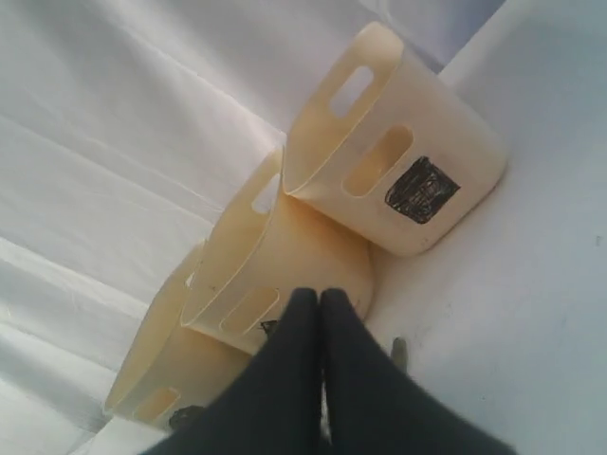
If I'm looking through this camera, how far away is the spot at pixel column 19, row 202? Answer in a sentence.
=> That's 90.8 cm.
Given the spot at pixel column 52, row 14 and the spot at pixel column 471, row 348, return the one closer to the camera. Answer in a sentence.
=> The spot at pixel column 471, row 348 is closer to the camera.
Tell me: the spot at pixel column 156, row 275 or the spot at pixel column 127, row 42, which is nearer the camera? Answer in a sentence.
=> The spot at pixel column 127, row 42 is closest.
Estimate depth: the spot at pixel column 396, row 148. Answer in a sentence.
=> That's 40.2 cm.
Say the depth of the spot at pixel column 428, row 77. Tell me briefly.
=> About 39.7 cm.
